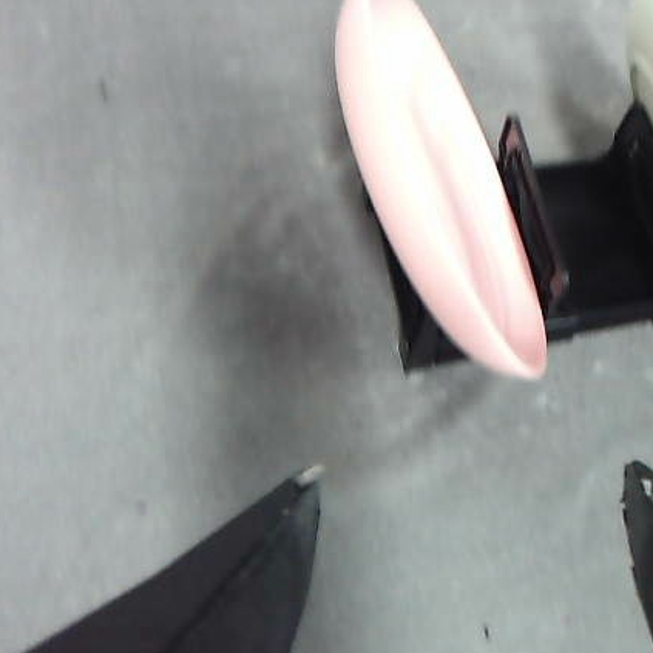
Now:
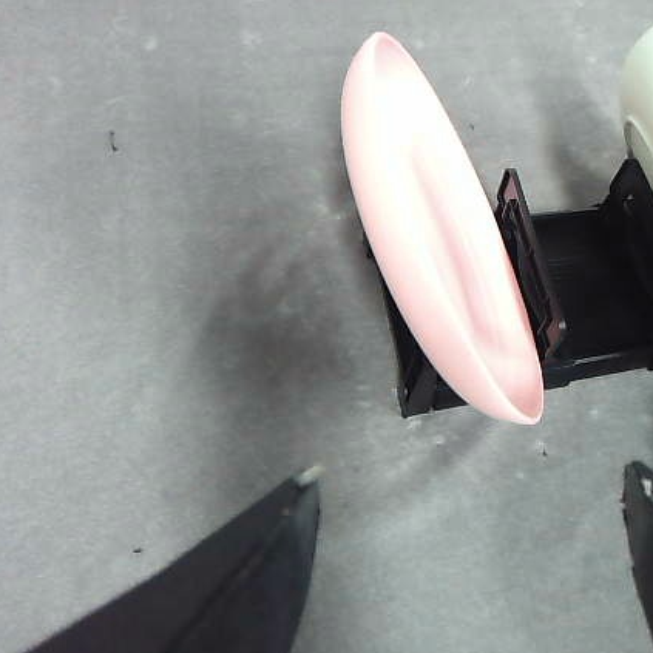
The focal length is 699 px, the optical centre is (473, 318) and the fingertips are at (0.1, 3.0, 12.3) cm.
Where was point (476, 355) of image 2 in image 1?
[478, 308]
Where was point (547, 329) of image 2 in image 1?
[550, 281]
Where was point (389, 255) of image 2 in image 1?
[389, 205]
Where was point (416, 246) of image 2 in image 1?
[414, 192]
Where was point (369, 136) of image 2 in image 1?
[365, 76]
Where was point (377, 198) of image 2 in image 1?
[374, 142]
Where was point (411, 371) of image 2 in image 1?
[412, 324]
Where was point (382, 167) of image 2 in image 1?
[378, 110]
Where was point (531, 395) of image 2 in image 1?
[534, 349]
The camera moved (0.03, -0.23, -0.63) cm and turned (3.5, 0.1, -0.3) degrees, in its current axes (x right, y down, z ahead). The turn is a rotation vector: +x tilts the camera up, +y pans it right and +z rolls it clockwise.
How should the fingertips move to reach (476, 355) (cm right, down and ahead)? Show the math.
Same point in image 1: (478, 308)
Lens distortion: small
Without the rotation = (478, 308) rotated by (-3.5, -0.1, 0.3) degrees = (477, 351)
Disparity in y = 351 - 355 = -4 px, too small to triangulate
Depth ~ 27.1 cm
Right of the camera = (x - centre x) * depth / focal length = (476 - 473) * 27.1 / 699 = 0.1 cm
Down from the camera = (y - centre y) * depth / focal length = (355 - 318) * 27.1 / 699 = 1.4 cm
From the fingertips = (right, down, depth) - fingertips = (0.1, 1.4, 27.1) - (0.1, 3.0, 12.3) = (0.0, -1.6, 14.8) cm
Would closing now pinch that exact spot? no
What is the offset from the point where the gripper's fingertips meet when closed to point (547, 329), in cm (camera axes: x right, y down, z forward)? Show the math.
Same point in image 1: (550, 281)
Lens distortion: small
Without the rotation = (550, 281) rotated by (-3.5, -0.1, 0.3) degrees = (549, 324)
Disparity in y = 324 - 329 = -5 px, too small to triangulate
Depth ~ 38.3 cm
Right of the camera = (x - centre x) * depth / focal length = (547 - 473) * 38.3 / 699 = 4.1 cm
Down from the camera = (y - centre y) * depth / focal length = (329 - 318) * 38.3 / 699 = 0.6 cm
From the fingertips = (right, down, depth) - fingertips = (4.1, 0.6, 38.3) - (0.1, 3.0, 12.3) = (4.0, -2.4, 26.0) cm
Would closing now pinch that exact spot? no
